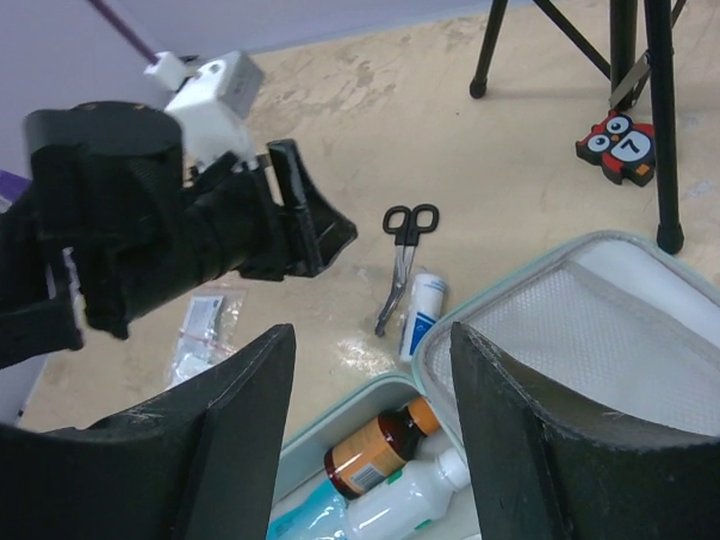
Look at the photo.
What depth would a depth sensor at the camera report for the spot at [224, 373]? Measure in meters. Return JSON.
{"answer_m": 0.100}
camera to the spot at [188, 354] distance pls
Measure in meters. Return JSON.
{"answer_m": 0.549}
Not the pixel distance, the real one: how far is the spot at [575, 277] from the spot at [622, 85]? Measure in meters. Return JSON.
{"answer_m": 0.164}
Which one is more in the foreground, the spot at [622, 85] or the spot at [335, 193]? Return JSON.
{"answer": "spot at [622, 85]"}
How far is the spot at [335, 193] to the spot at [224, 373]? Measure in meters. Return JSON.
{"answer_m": 0.473}
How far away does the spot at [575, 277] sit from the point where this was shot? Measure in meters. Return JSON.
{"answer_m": 0.351}
